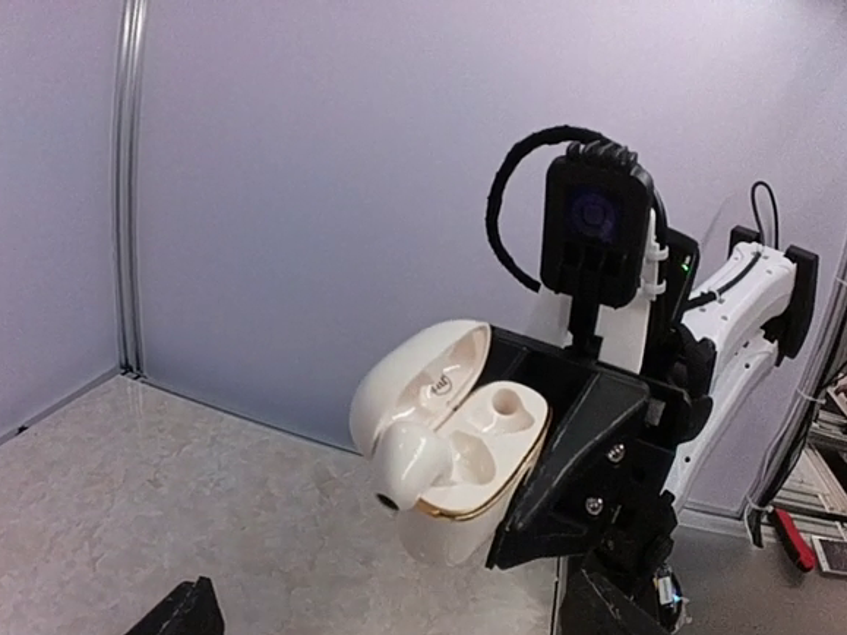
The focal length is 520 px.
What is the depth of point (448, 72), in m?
0.536
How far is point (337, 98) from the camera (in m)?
0.586
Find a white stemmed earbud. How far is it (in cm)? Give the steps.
Pixel: (413, 457)
Endpoints: (376, 492), (435, 433)
Span in pixels = √((435 - 376)² + (492 - 433)²) = 83 px
True span ≈ 1.7 cm
Depth = focal length · true span / span in pixels = 520 · 1.7 / 83 = 10.7 cm
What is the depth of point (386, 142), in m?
0.589
